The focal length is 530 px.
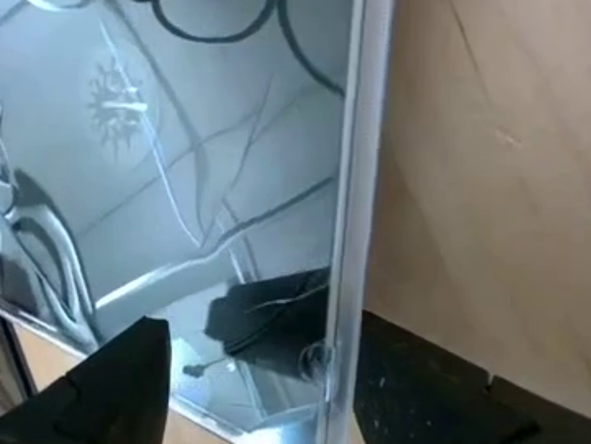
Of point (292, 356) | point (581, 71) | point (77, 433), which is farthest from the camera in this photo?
point (292, 356)

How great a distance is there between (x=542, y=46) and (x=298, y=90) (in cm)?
4.1

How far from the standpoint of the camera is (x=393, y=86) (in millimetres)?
108

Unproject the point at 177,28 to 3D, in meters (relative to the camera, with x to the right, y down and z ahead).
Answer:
(-0.026, -0.042, 0.114)

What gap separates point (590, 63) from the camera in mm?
91

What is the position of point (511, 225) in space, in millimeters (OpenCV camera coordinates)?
(37, 1, 101)

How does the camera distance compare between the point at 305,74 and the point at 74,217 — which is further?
the point at 74,217

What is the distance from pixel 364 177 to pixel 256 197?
22 millimetres

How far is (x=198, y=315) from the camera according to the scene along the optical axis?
122mm

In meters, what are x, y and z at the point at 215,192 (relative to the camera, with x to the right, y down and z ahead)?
(-0.018, -0.006, 0.115)

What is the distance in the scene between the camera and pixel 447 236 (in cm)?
10.8

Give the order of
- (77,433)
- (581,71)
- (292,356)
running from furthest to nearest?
1. (292,356)
2. (581,71)
3. (77,433)

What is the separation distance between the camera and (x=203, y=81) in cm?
11.3

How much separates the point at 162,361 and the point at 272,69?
6.0cm

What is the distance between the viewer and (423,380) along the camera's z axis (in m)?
0.08

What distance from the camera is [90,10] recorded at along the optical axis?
0.12 meters

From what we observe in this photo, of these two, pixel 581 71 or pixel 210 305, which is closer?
pixel 581 71

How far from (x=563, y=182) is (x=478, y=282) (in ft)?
0.07

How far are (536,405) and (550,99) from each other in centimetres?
5.0

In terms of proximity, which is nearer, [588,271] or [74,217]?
[588,271]

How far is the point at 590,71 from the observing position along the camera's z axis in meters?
0.09

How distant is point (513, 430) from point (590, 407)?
4.4 centimetres

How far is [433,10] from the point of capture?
0.334 ft
